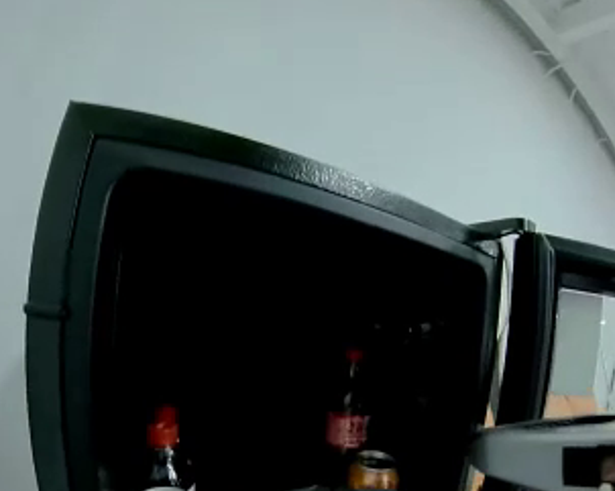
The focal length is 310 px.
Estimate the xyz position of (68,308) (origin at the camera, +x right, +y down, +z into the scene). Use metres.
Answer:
(-0.121, 0.025, 0.133)

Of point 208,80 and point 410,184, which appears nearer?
point 208,80

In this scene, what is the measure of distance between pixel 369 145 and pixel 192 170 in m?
0.77

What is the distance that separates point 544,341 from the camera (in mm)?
221

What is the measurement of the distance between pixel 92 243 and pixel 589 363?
0.43 metres

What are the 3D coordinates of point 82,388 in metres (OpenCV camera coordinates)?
(-0.118, 0.066, 0.128)

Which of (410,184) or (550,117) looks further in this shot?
(550,117)

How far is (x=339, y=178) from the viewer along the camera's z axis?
211 millimetres

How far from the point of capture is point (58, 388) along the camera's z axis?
0.402 ft

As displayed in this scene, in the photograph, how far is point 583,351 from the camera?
234 mm

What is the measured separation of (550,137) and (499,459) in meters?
2.07

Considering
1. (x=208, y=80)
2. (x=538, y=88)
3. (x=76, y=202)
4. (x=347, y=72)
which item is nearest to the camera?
(x=76, y=202)

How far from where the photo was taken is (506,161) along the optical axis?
1.21m

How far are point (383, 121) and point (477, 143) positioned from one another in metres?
0.49

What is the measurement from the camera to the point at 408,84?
981 mm

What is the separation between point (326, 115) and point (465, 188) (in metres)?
0.57

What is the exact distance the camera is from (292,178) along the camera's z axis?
0.641 feet

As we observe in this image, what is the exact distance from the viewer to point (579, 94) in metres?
1.85

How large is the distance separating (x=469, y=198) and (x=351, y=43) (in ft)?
2.10

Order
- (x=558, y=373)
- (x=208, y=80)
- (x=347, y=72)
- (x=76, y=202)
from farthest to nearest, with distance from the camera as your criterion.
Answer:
(x=347, y=72) > (x=208, y=80) > (x=558, y=373) > (x=76, y=202)

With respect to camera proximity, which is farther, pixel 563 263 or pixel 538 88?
pixel 538 88

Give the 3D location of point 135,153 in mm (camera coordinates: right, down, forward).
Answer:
(-90, -52, 158)

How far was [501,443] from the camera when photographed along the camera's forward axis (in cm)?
11.9
